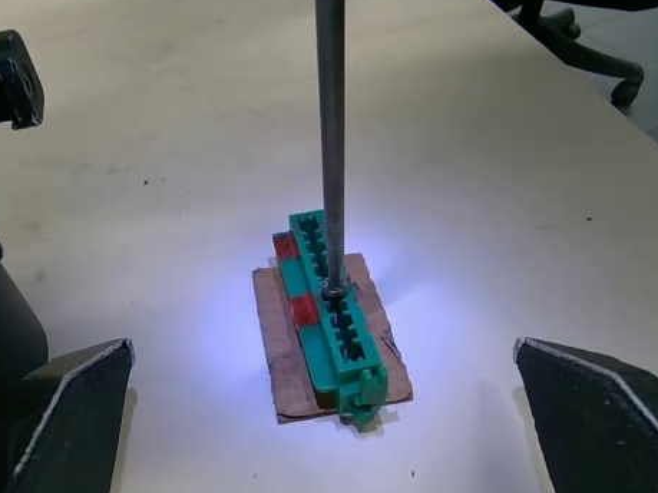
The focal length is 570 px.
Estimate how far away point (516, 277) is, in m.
0.12
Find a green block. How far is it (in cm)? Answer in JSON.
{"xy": [347, 370], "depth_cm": 10.1}
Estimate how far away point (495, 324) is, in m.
0.12
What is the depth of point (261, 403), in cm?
11.1
